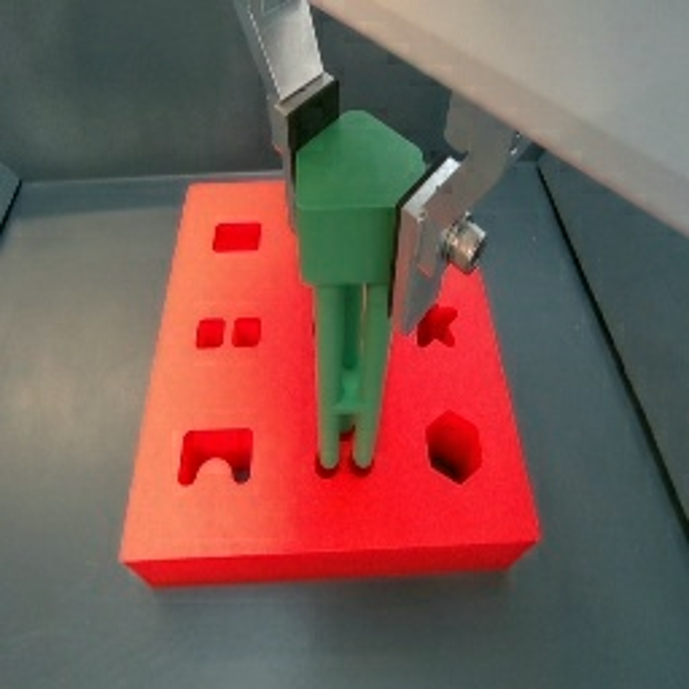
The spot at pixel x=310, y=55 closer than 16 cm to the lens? yes
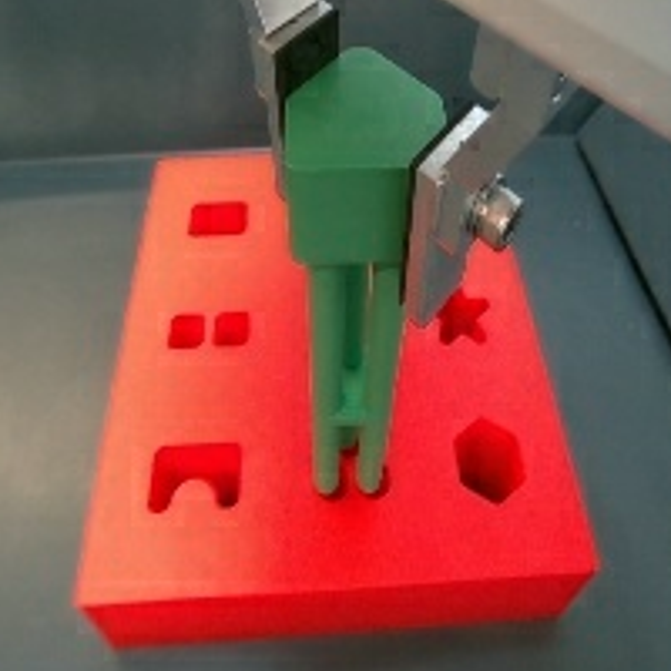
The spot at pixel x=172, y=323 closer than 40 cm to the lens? yes
